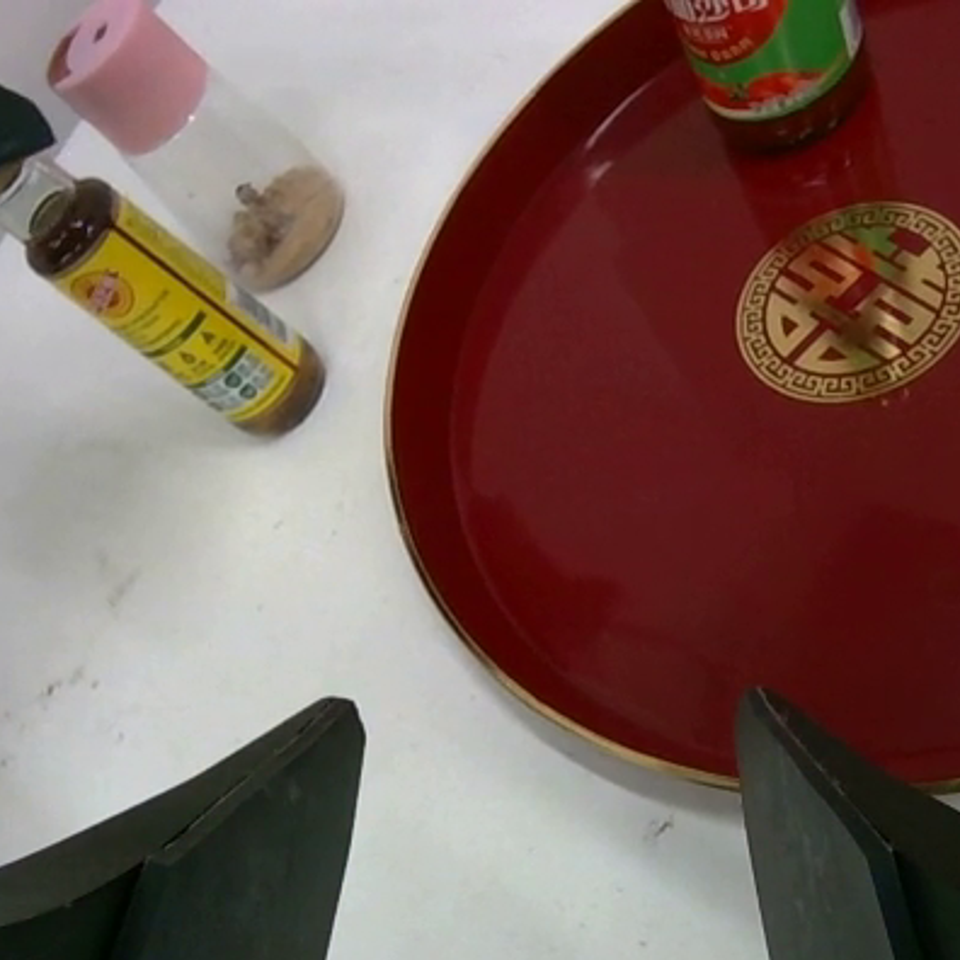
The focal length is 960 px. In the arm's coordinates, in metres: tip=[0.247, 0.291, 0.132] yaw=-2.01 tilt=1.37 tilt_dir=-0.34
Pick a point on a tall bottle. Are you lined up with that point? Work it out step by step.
Tall bottle: at (93, 243)
Where the gripper would land if lowered vertically: (758, 846)
Gap right in the image ~ -0.164 m
Gap up in the image ~ 0.185 m
Image right, in the arm's axes = (cos(yaw), sin(yaw)) = (cos(-2.01), sin(-2.01)) = (-0.425, -0.905)
Image up, in the arm's axes = (-sin(yaw), cos(yaw)) = (0.905, -0.425)
Move = gap right * image right + gap up * image up = -0.164 * (-0.425, -0.905) + 0.185 * (0.905, -0.425) = (0.237, 0.070) m
New position = tip + move = (0.247, 0.291) + (0.237, 0.070) = (0.484, 0.361) m
Length of the move = sqrt(0.237**2 + 0.070**2) = 0.247 m
Lined up (within 0.02 m)? 0.247 >= 0.02, so no
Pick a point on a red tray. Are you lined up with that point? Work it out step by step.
Red tray: at (932, 425)
Where the gripper would land if lowered vertically: (758, 846)
Gap right in the image ~ 0.061 m
Gap up in the image ~ 0.104 m
Image right, in the arm's axes = (cos(yaw), sin(yaw)) = (cos(-2.01), sin(-2.01)) = (-0.425, -0.905)
Image up, in the arm's axes = (-sin(yaw), cos(yaw)) = (0.905, -0.425)
Move = gap right * image right + gap up * image up = 0.061 * (-0.425, -0.905) + 0.104 * (0.905, -0.425) = (0.068, -0.099) m
New position = tip + move = (0.247, 0.291) + (0.068, -0.099) = (0.315, 0.192) m
Length of the move = sqrt(0.068**2 + (-0.099)**2) = 0.120 m
Lined up (within 0.02 m)? 0.120 >= 0.02, so no
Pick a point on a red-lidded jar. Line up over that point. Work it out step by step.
Red-lidded jar: at (781, 71)
Where the gripper would land if lowered vertically: (758, 846)
Gap right in the image ~ 0.043 m
Gap up in the image ~ 0.216 m
Image right, in the arm's axes = (cos(yaw), sin(yaw)) = (cos(-2.01), sin(-2.01)) = (-0.425, -0.905)
Image up, in the arm's axes = (-sin(yaw), cos(yaw)) = (0.905, -0.425)
Move = gap right * image right + gap up * image up = 0.043 * (-0.425, -0.905) + 0.216 * (0.905, -0.425) = (0.177, -0.131) m
New position = tip + move = (0.247, 0.291) + (0.177, -0.131) = (0.424, 0.160) m
Length of the move = sqrt(0.177**2 + (-0.131)**2) = 0.220 m
Already lined up (within 0.02 m)? 0.220 >= 0.02, so no
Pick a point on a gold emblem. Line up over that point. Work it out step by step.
Gold emblem: at (856, 304)
Where the gripper would land if lowered vertically: (758, 846)
Gap right in the image ~ 0.049 m
Gap up in the image ~ 0.150 m
Image right, in the arm's axes = (cos(yaw), sin(yaw)) = (cos(-2.01), sin(-2.01)) = (-0.425, -0.905)
Image up, in the arm's axes = (-sin(yaw), cos(yaw)) = (0.905, -0.425)
Move = gap right * image right + gap up * image up = 0.049 * (-0.425, -0.905) + 0.150 * (0.905, -0.425) = (0.115, -0.108) m
New position = tip + move = (0.247, 0.291) + (0.115, -0.108) = (0.362, 0.183) m
Length of the move = sqrt(0.115**2 + (-0.108)**2) = 0.158 m
Already lined up (within 0.02 m)? 0.158 >= 0.02, so no
